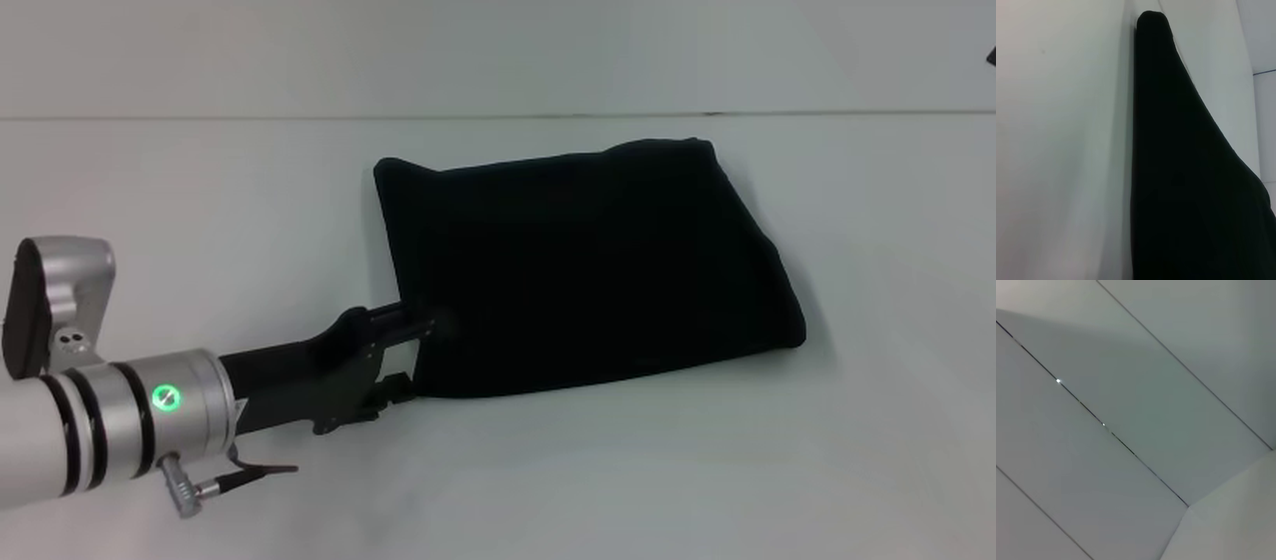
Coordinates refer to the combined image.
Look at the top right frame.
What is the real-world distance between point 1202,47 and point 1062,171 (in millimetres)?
384

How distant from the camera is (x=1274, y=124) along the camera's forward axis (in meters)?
1.029

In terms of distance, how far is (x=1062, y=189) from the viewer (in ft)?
0.515

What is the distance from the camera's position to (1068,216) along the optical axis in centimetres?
15.8

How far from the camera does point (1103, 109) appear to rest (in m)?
0.204

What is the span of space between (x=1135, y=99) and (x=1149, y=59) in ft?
0.101

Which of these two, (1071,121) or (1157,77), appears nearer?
(1071,121)

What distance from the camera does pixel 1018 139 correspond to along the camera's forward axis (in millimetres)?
135

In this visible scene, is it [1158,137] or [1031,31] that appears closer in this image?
[1031,31]

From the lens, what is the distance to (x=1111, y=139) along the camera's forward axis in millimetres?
208

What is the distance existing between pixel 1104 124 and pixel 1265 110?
951 mm

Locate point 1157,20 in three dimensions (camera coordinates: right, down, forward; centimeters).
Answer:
(1.6, -8.7, 26.1)

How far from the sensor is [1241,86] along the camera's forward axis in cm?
83.8

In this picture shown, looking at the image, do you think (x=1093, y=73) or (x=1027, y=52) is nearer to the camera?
(x=1027, y=52)

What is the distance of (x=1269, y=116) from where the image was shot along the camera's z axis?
104.8 cm

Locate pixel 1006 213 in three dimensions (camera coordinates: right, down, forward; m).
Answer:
(-0.046, 0.026, 0.124)

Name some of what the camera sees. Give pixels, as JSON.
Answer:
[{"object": "shirt", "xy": [1191, 187]}]
